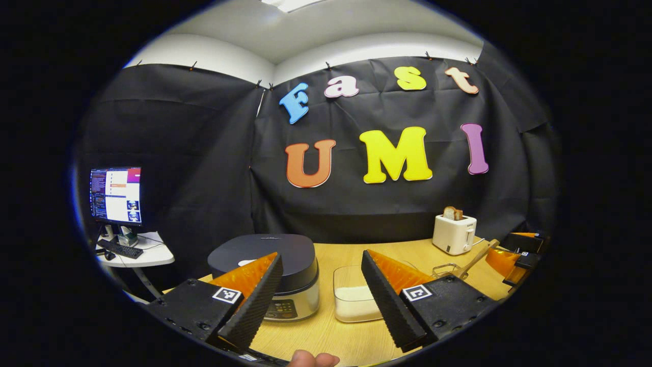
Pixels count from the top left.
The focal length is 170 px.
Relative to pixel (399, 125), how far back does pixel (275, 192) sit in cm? 25.1 cm
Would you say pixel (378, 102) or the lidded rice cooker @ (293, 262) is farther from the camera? pixel (378, 102)
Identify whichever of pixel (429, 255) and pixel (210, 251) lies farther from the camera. pixel (210, 251)
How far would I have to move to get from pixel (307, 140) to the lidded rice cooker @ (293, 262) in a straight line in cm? 81.4 cm
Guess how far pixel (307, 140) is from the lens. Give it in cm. 91.0 cm
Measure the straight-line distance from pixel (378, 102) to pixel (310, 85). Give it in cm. 50.9 cm
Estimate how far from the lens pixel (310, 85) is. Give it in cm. 91.9 cm
